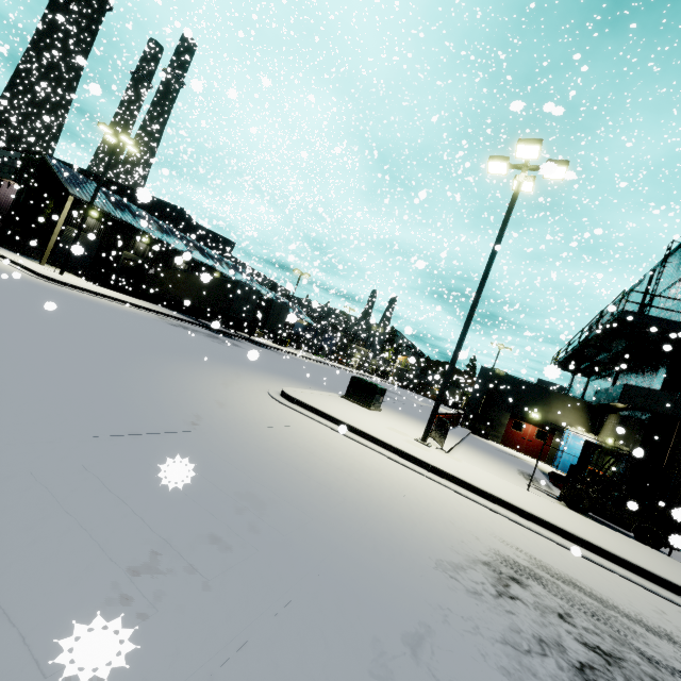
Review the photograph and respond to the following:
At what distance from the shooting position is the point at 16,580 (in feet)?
6.68

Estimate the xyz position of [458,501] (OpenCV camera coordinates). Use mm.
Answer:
(2466, 3381, 7141)

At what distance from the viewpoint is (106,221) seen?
31.5m

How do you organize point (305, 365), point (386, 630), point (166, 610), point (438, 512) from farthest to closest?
1. point (305, 365)
2. point (438, 512)
3. point (386, 630)
4. point (166, 610)

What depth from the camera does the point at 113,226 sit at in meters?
32.0

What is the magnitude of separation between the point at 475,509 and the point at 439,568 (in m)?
3.44

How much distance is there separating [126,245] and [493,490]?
37.7 metres

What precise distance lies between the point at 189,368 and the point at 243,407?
9.87 ft

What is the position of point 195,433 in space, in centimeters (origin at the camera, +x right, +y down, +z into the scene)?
(-226, 145, 529)

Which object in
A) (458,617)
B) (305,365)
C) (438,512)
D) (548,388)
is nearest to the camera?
(458,617)

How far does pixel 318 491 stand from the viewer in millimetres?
4938

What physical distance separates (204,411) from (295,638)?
4866mm

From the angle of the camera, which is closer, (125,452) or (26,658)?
(26,658)

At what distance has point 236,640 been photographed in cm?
220

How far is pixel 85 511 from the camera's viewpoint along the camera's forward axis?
2789mm

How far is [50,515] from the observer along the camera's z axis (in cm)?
263

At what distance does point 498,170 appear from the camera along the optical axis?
12.0m

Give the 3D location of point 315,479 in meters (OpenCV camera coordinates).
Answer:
(-0.39, 2.18, 5.36)

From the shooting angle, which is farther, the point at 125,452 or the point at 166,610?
the point at 125,452

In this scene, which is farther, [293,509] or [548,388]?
[548,388]

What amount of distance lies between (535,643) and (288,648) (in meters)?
2.69

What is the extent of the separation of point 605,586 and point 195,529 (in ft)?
21.8

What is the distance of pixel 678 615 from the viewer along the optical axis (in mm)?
5590
